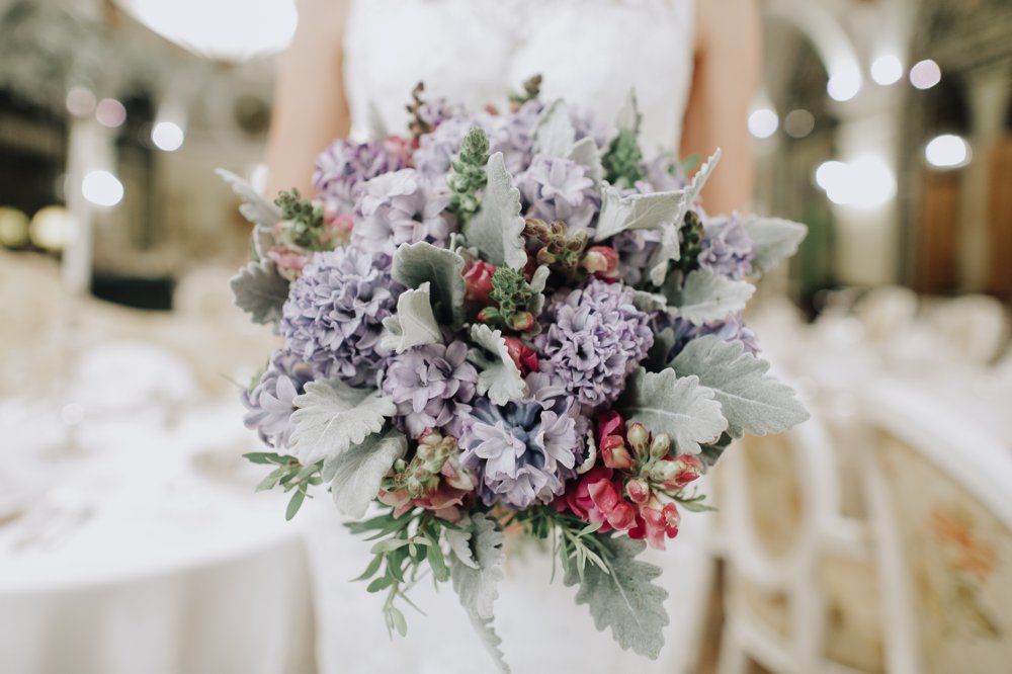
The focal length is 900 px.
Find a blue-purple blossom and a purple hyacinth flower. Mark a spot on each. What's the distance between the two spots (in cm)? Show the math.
Blue-purple blossom: pixel (340, 314), depth ≈ 48.7 cm
Purple hyacinth flower: pixel (431, 388), depth ≈ 48.6 cm
Offset across the image ≈ 6.3 cm
Depth offset = 48.7 - 48.6 = 0.1 cm
Total distance = sqrt(offset across the image^2 + depth offset^2) = sqrt(6.3^2 + 0.1^2) = 6.3 cm
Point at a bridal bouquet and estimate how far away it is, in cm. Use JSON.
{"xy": [508, 349], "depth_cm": 48.5}
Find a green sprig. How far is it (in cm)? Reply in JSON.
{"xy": [469, 175], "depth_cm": 51.0}
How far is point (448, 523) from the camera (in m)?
0.521
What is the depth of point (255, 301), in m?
0.559
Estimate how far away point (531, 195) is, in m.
0.517
